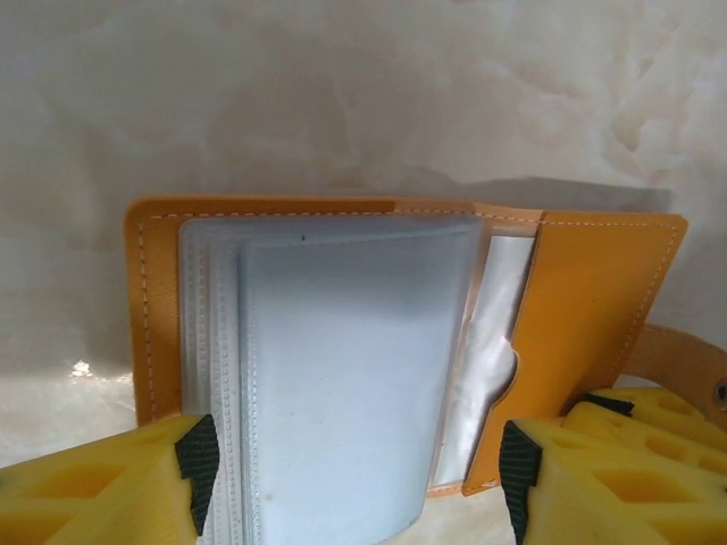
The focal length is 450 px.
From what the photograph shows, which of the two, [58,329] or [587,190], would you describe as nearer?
[58,329]

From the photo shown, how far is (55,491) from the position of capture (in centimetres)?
6.6

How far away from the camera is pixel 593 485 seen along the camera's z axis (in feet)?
0.21

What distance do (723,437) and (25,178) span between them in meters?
0.20

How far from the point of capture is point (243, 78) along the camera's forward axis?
9.1cm

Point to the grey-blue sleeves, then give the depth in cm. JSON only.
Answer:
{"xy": [340, 365], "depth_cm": 10.5}

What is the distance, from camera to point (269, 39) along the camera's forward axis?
0.293 ft

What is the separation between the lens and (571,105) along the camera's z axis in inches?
4.67

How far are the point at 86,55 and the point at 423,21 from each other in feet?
0.22

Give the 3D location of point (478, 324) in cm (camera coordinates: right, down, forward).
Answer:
(3.5, 1.4, 12.6)

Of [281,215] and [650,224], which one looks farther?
[650,224]

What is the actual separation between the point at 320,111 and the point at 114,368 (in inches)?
2.99

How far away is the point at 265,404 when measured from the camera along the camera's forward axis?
0.10 metres

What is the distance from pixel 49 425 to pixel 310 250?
0.08 metres

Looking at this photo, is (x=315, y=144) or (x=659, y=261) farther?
(x=659, y=261)

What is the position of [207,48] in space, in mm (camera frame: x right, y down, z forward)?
(-29, -44, 86)

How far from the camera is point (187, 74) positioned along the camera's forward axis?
0.285 feet

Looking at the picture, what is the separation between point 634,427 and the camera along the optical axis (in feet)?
0.45
